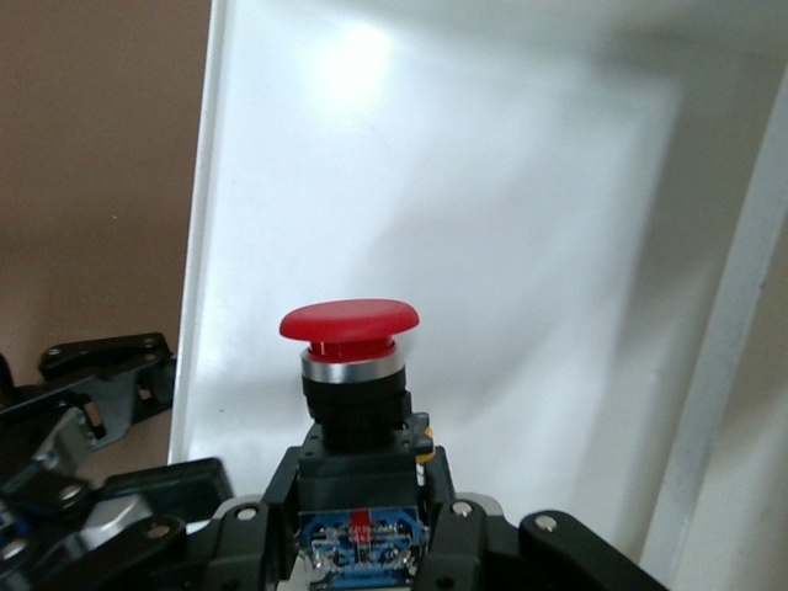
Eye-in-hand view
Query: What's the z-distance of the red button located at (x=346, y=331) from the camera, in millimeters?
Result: 130 millimeters
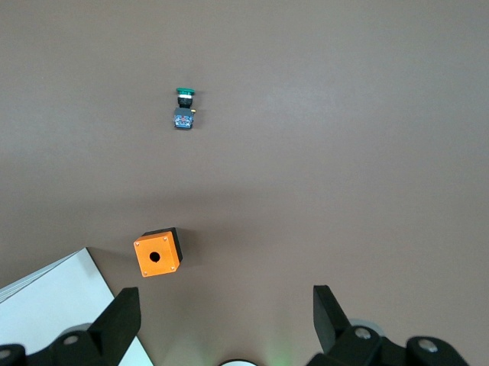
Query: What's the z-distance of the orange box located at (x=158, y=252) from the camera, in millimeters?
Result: 596 millimeters
